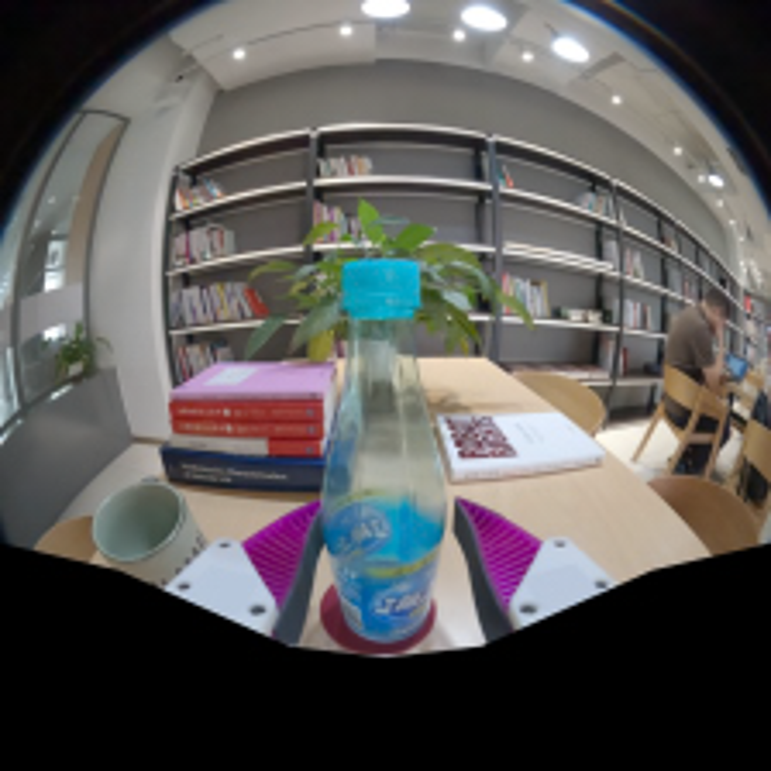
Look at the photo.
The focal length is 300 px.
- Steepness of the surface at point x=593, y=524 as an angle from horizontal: 0 degrees
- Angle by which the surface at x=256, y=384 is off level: 1 degree
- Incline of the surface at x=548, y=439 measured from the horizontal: 1 degree
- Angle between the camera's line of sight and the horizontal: 18 degrees
